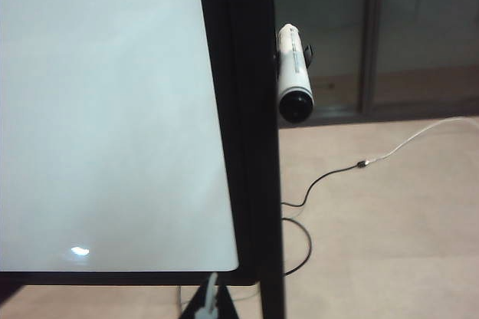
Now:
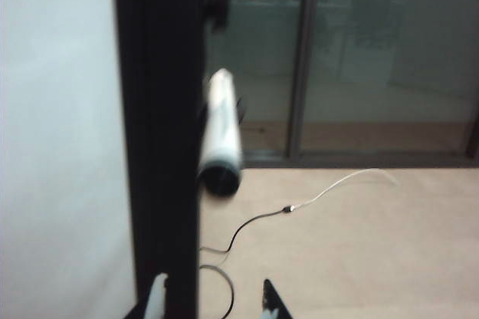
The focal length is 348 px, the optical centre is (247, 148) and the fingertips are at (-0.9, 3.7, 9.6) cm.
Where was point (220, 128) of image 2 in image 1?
[292, 67]
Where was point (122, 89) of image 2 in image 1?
[210, 46]
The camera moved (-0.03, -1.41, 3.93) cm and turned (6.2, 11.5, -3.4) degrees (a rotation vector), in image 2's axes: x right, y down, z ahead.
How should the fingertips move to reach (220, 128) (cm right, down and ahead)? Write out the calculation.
Same point in image 1: (292, 67)
Lens distortion: small
Corrected for the turn = (292, 67) rotated by (-6.2, -11.5, 3.4) degrees = (225, 107)
Parallax in y = 107 - 128 = -21 px
Pixels from centre = 107 - 148 = -41 px
Depth = (focal length · move down - pixels from centre · move ahead) / parallax = (348 · (-1.41) - (-41) · 3.93) / (-21) = (-490.68 - (-161.13)) / (-21) = -329.55 / (-21) = 15.7 cm
Right of the camera = (x - centre x) · depth / focal length = (220 - 247) · 15.7 / 348 = -1.2 cm
Down from the camera = (y - centre y) · depth / focal length = (128 - 148) · 15.7 / 348 = -0.9 cm
From the fingertips = (right, down, depth) - fingertips = (-1.2, -0.9, 15.7) - (-0.9, 3.7, 9.6) = (-0.3, -4.6, 6.1) cm
Is that point where the fingertips would close? no
